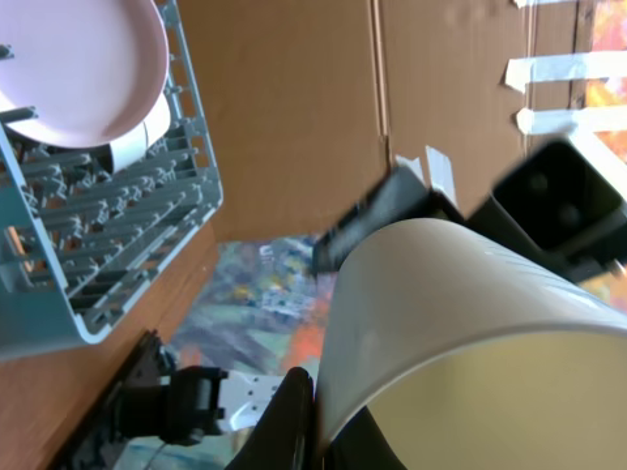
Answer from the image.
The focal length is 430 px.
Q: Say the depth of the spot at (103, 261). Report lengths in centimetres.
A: I'd estimate 52.4 cm.
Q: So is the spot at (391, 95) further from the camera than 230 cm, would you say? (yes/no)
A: No
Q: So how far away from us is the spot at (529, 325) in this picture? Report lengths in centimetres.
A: I'd say 6.2 cm.
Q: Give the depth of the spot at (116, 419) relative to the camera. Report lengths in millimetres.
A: I'd say 529 mm.
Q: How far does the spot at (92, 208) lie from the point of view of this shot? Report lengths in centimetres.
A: That's 45.8 cm.
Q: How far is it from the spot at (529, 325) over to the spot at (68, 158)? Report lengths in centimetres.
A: Looks like 48.1 cm.
